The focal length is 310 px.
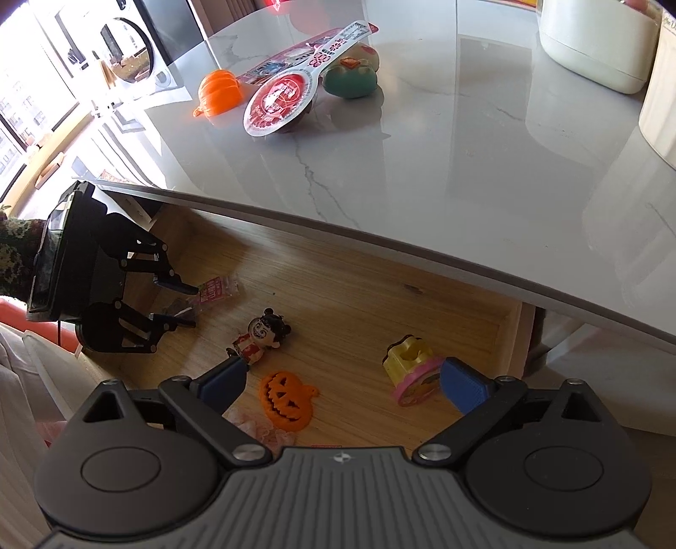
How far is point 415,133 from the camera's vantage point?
0.521 feet

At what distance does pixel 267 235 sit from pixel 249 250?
4.8cm

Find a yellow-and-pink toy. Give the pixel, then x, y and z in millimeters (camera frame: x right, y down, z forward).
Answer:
(412, 367), at (51, 60, 220)

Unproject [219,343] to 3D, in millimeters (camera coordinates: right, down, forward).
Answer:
(-126, 61, 309)

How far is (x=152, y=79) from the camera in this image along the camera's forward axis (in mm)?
353

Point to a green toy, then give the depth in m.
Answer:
[350,78], 0.171 m

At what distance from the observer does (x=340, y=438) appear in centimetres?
24.2

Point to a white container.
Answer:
(592,42)

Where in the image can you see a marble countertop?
[464, 168]

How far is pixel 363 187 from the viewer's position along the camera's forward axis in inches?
5.71

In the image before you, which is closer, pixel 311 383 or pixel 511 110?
pixel 511 110

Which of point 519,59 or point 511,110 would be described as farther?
point 519,59

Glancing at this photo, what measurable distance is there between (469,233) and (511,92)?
0.141 meters

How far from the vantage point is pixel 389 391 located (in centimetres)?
25.4

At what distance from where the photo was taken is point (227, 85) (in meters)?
0.206

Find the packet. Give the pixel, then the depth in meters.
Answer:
[215, 289], 0.335 meters

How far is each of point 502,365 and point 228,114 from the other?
0.283 meters

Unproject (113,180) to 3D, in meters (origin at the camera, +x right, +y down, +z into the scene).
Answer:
(-0.197, -0.090, 0.210)

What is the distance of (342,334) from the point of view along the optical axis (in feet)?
0.936

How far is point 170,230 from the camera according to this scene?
0.360m

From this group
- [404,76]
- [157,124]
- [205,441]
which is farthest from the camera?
[157,124]

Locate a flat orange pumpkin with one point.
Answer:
(285, 399)

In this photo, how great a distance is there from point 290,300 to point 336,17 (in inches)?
14.96
